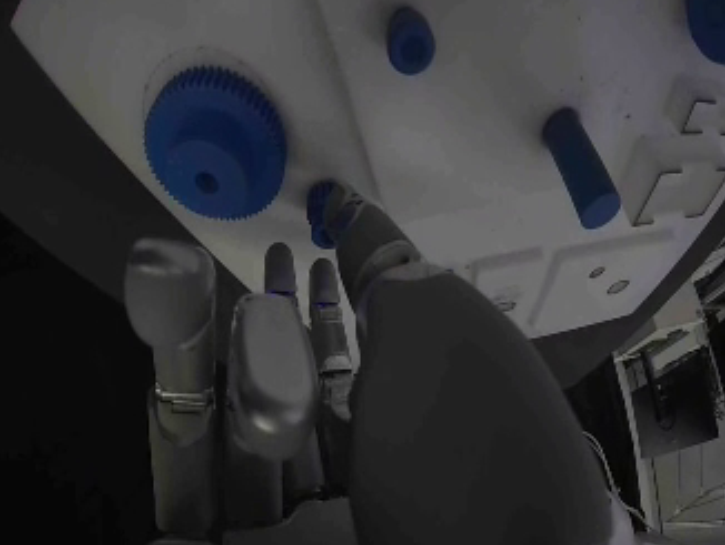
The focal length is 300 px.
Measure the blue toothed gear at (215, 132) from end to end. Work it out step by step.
Actual span ~ 5.1 cm
Opposite edges: (215, 67), (215, 216)
Span in pixels = 216 - 67 = 149 px
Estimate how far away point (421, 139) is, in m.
0.11
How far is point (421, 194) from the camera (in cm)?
13.1
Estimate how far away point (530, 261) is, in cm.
19.1
